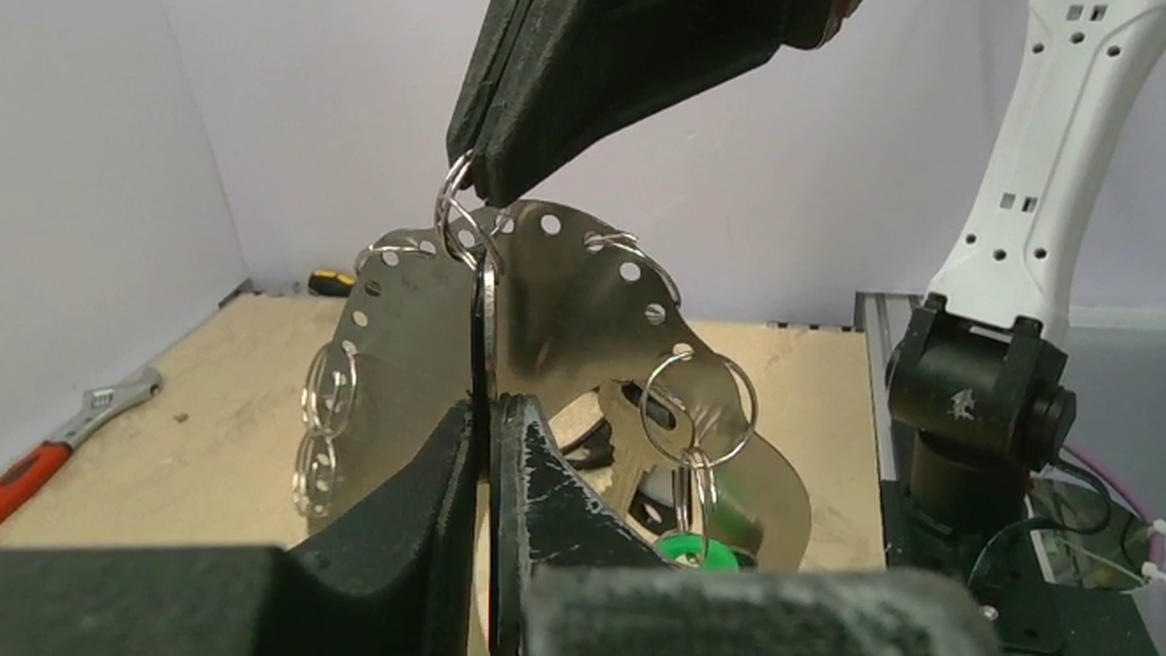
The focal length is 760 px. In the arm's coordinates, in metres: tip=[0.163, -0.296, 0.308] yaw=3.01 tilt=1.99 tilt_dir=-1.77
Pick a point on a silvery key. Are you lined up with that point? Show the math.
Silvery key: pixel (639, 445)
Spot straight below the gripper: (498, 407)
Gap right in the image ≈ 0.027 m
Gap up in the image ≈ 0.006 m (measured parallel to the ground, though from here the point appears below the landing spot)
Image right, in the arm's axes = (cos(yaw), sin(yaw)) = (cos(3.01), sin(3.01)) = (-0.991, 0.131)
Image up, in the arm's axes = (-sin(yaw), cos(yaw)) = (-0.131, -0.991)
Move = gap right · image right + gap up · image up = 0.027 · (-0.991, 0.131) + 0.006 · (-0.131, -0.991) = (-0.028, -0.002) m
Goal = tip + move = (0.163, -0.296) + (-0.028, -0.002) = (0.135, -0.298) m
Length of the move = √((-0.028)² + (-0.002)²) = 0.028 m
Lined up (within 0.02 m)? 0.028 ≥ 0.02, so no
